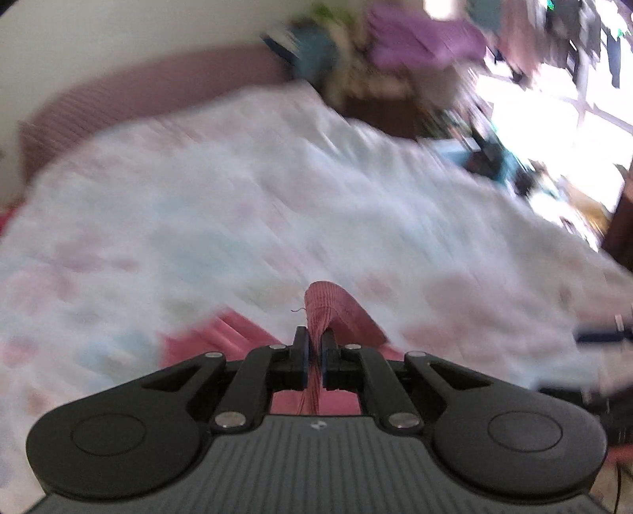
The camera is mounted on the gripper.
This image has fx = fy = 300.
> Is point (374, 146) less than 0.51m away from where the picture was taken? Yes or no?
no
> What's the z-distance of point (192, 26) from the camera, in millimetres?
1356mm
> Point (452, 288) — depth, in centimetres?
46.1cm
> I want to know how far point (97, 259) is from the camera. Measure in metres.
0.555m
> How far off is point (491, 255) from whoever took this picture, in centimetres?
53.4cm
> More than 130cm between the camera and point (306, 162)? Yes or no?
no
